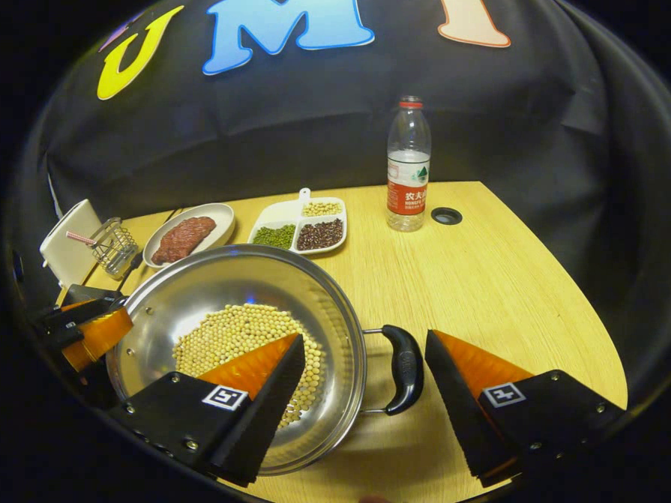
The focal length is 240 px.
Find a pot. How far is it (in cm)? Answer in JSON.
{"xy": [242, 273], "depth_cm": 23.8}
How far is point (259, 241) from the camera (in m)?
0.353
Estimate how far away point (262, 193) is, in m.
0.497
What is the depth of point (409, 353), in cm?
13.6
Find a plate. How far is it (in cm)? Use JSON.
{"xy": [219, 211], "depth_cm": 43.1}
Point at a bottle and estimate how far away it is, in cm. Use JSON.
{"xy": [408, 138], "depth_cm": 28.2}
